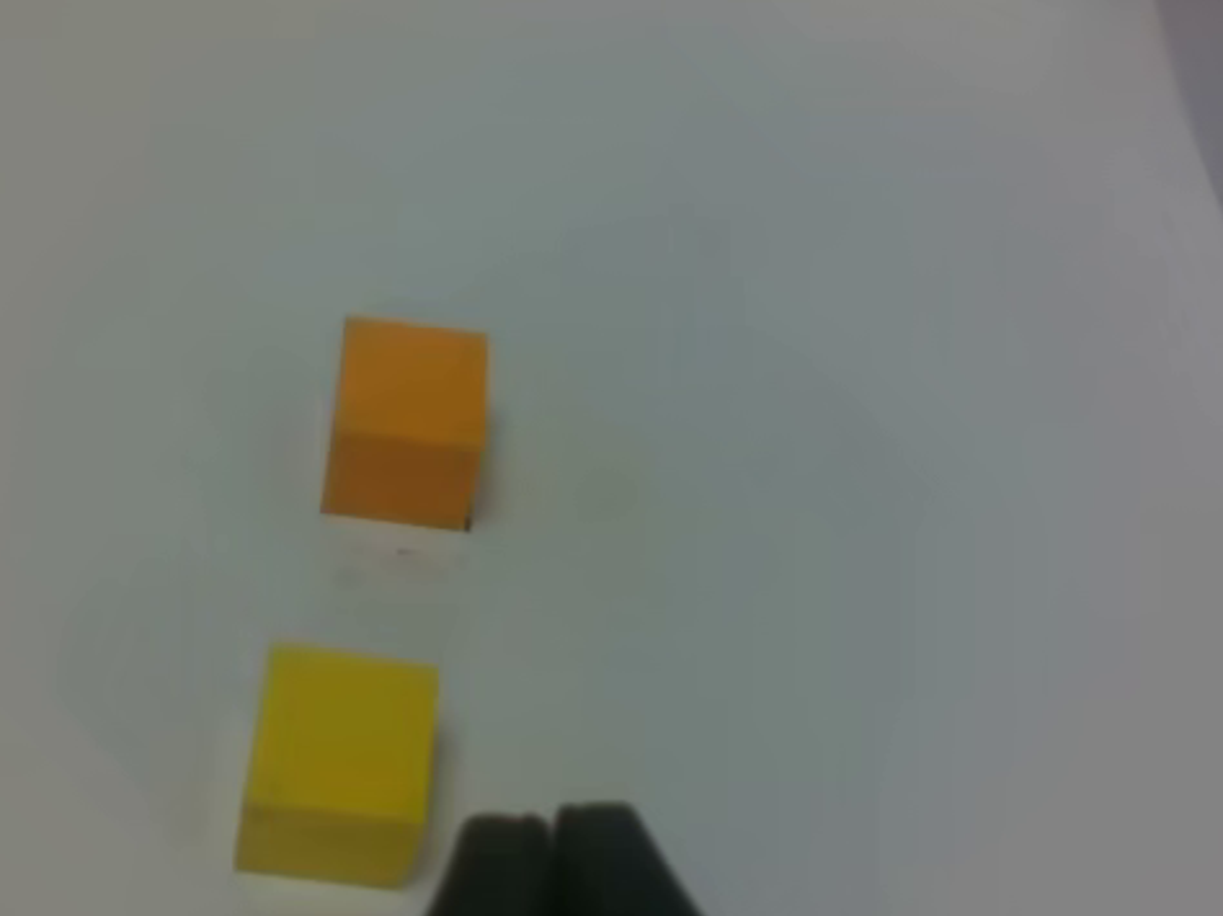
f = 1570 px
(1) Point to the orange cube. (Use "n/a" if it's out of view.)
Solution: (411, 421)
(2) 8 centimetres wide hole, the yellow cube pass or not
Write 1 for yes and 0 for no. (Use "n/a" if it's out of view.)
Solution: 1
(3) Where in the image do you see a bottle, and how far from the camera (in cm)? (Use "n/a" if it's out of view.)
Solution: n/a
